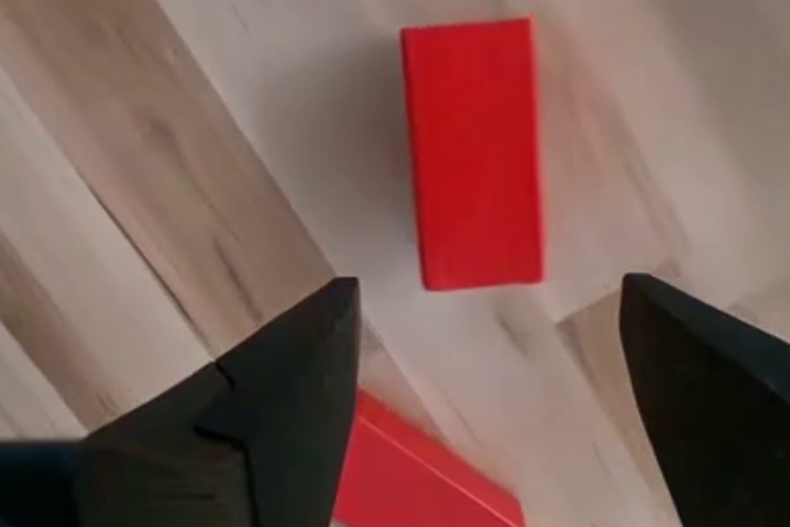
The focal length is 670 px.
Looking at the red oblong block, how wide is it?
1.1 inches.
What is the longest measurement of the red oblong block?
2.3 inches.
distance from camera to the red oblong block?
5.7 inches.
